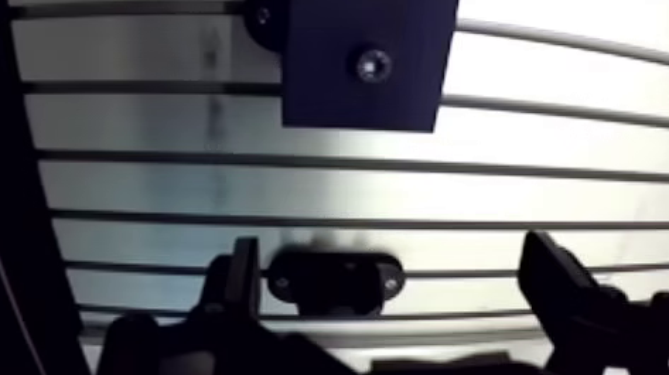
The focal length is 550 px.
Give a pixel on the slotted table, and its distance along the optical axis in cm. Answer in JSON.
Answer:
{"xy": [577, 126], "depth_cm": 35.2}

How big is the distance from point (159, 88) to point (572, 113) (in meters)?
0.274

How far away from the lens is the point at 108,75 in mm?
298

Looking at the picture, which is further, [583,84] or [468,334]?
[468,334]

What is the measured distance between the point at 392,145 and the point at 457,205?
0.243ft

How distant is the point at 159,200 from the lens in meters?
0.354

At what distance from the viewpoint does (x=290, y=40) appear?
0.228 m

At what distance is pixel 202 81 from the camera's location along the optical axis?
1.024 feet

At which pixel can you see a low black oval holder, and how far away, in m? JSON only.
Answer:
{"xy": [333, 278], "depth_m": 0.395}

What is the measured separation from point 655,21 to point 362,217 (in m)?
0.249

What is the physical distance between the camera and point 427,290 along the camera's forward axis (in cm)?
43.2

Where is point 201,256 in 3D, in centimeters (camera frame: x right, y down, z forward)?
(-9.7, 5.1, 38.7)

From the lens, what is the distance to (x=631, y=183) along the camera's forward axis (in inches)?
15.32

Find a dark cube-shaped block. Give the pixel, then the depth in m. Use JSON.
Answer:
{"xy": [359, 33], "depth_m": 0.230}

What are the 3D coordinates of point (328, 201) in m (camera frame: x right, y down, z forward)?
(-0.004, 0.010, 0.369)

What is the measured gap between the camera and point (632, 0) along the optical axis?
0.300m

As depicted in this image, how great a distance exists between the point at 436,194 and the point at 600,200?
0.142 metres

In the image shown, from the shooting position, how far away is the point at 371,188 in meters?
0.366

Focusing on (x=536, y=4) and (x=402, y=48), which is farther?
(x=536, y=4)
